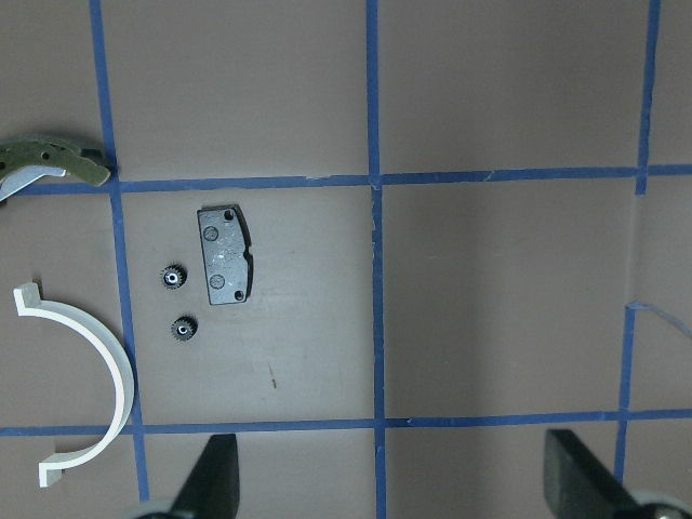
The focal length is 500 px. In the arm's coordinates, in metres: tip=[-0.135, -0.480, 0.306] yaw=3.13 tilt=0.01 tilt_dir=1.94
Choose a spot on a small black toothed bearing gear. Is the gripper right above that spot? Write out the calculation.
Small black toothed bearing gear: pixel (184, 329)
Where the gripper would land: (363, 281)
Gap right in the picture ≈ -0.172 m
Gap up in the picture ≈ -0.041 m
Picture right, in the arm's axes = (cos(yaw), sin(yaw)) = (cos(3.13), sin(3.13)) = (-1.000, 0.012)
Picture up, in the arm's axes = (-sin(yaw), cos(yaw)) = (-0.012, -1.000)
Move = gap right × picture right + gap up × picture up = -0.172 × (-1.000, 0.012) + (-0.041) × (-0.012, -1.000) = (0.172, 0.039) m
New position = tip + move = (-0.135, -0.480) + (0.172, 0.039) = (0.037, -0.441) m
Length of the move = √(0.172² + 0.039²) = 0.176 m
Lined up (within 0.02 m)? 0.176 ≥ 0.02, so no
